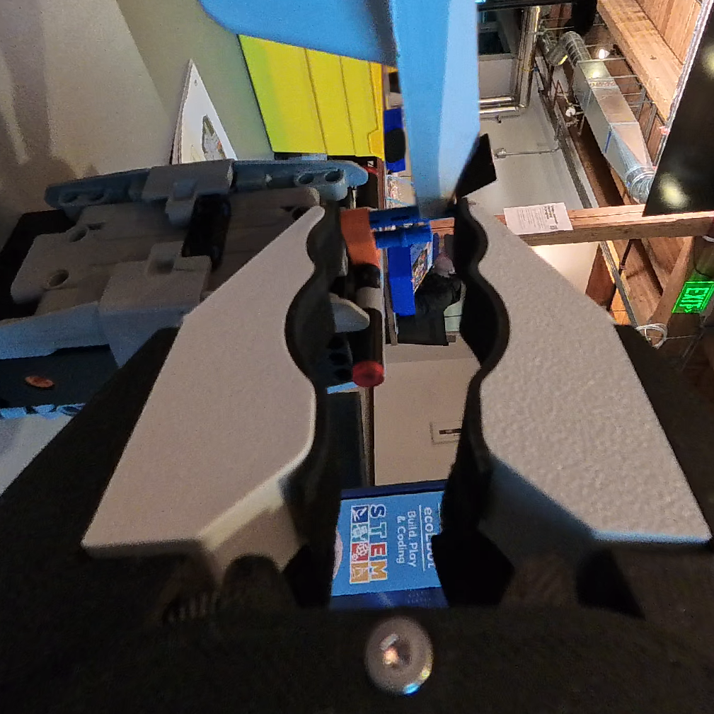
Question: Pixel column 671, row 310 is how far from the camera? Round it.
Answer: 4.35 metres

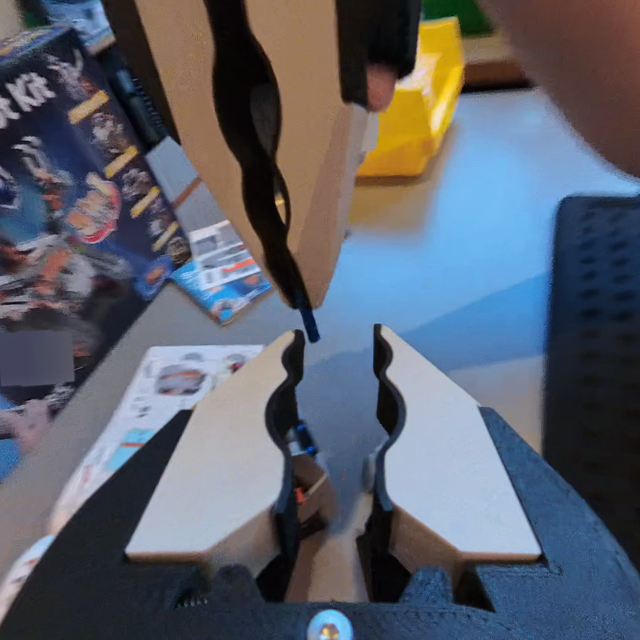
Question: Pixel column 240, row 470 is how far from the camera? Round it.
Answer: 0.08 metres

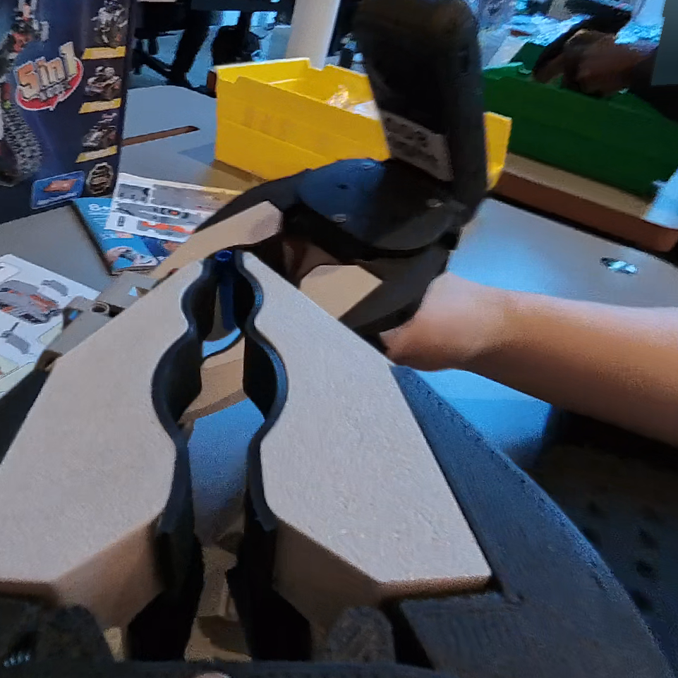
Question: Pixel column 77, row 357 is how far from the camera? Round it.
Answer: 0.09 metres

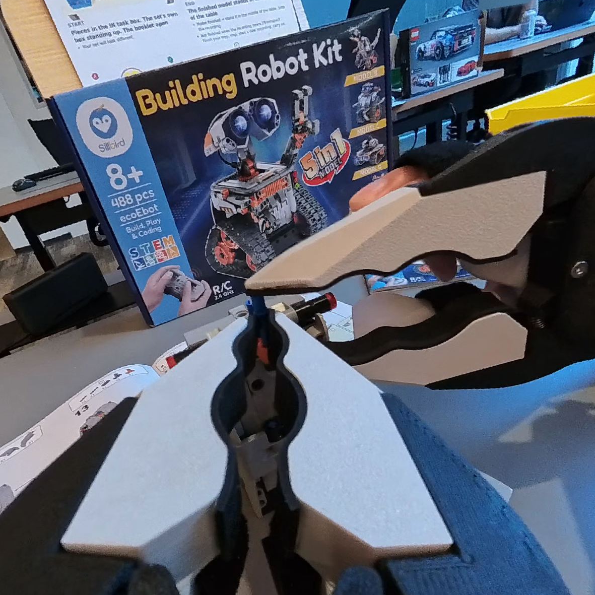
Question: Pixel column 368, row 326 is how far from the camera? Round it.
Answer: 0.19 metres

